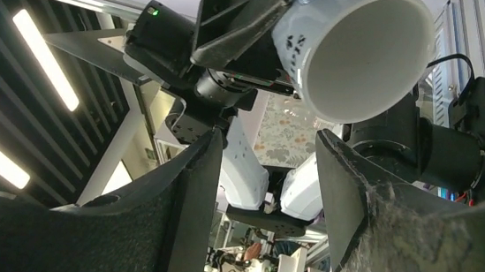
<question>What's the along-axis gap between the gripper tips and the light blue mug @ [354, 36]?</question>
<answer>48 mm</answer>
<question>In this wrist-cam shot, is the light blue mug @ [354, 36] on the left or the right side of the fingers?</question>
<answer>Right</answer>
